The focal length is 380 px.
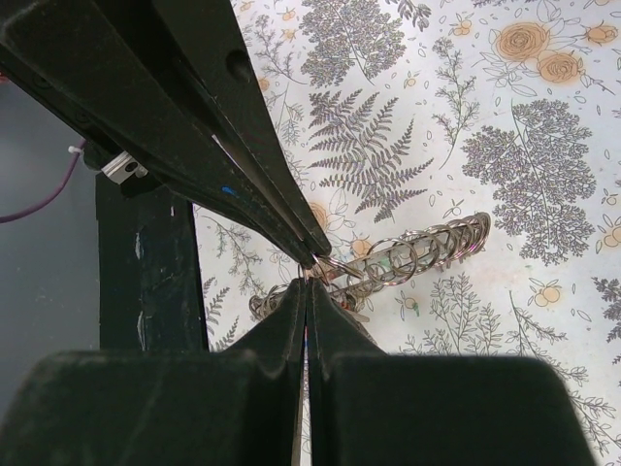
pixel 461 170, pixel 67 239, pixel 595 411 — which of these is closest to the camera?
pixel 595 411

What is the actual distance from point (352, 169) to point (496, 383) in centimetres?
31.5

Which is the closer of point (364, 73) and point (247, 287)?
point (247, 287)

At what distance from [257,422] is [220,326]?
30.9cm

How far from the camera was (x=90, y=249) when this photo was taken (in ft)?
1.412

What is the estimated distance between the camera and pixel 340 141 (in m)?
0.352

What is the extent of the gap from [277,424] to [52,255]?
1.638 ft

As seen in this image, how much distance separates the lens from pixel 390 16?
37.5cm

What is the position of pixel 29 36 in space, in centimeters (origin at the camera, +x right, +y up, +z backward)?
(-6.3, 4.5, -8.5)

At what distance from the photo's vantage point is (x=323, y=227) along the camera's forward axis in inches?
13.04

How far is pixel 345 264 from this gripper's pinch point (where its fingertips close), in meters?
0.024

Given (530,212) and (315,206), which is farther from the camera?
(315,206)

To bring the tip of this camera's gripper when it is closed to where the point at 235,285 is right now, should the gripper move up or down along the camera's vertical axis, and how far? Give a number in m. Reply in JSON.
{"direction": "down", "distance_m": 0.025}

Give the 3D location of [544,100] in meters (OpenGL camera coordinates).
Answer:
(0.184, 0.107, -0.296)

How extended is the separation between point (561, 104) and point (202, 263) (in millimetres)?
331

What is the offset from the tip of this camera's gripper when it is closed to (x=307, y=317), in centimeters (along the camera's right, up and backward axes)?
(0.0, -0.3, 4.6)

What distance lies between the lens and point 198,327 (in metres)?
0.348

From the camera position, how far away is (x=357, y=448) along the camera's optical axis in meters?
0.030

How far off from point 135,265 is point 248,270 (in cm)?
13.8

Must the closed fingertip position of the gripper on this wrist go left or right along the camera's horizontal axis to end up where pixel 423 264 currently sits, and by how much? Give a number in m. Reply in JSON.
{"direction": "right", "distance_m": 0.052}

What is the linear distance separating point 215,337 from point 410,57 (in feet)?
1.019

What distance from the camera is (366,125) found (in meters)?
0.347

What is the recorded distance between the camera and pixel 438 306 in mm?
278

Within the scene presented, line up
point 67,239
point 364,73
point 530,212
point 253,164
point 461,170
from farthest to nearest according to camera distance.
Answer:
point 67,239, point 364,73, point 461,170, point 530,212, point 253,164

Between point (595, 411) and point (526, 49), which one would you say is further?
point (526, 49)

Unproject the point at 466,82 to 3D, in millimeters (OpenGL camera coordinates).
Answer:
(133, 133, -325)

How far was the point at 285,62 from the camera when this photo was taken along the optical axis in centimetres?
40.7
